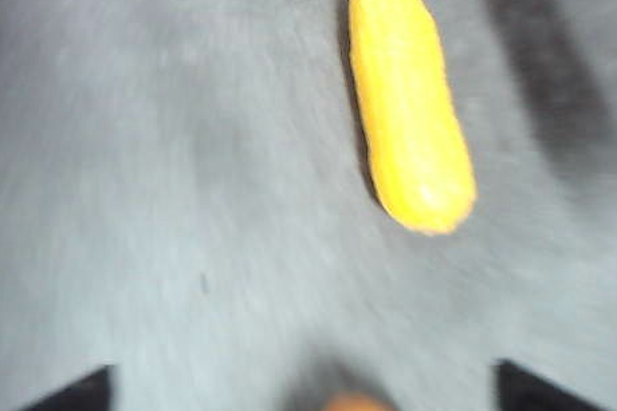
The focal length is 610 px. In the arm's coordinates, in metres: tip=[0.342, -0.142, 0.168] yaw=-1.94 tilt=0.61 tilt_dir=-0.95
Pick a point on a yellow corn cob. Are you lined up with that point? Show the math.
Yellow corn cob: at (417, 145)
Going straight down, the gripper lands at: (185, 364)
Offset right in the picture ~ 0.098 m
Offset up in the picture ~ 0.100 m
Picture right, in the arm's axes = (cos(yaw), sin(yaw)) = (cos(-1.94), sin(-1.94)) = (-0.361, -0.933)
Picture up, in the arm's axes = (-sin(yaw), cos(yaw)) = (0.933, -0.361)
Move = offset right * picture right + offset up * picture up = 0.098 * (-0.361, -0.933) + 0.100 * (0.933, -0.361) = (0.058, -0.128) m
New position = tip + move = (0.342, -0.142) + (0.058, -0.128) = (0.400, -0.270) m
Distance to move = sqrt(0.058**2 + (-0.128)**2) = 0.141 m
Lined up (within 0.02 m)? 0.141 >= 0.02, so no
